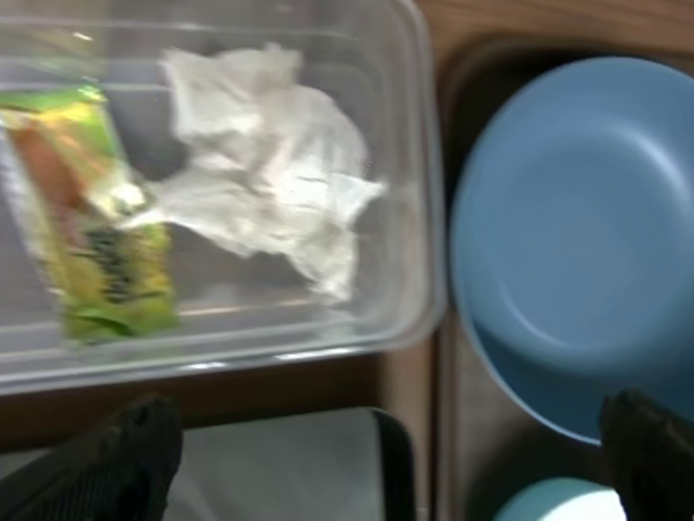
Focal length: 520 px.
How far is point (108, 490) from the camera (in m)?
0.079
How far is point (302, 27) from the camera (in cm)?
28.4
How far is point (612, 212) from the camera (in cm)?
31.7
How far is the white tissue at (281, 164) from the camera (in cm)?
24.8
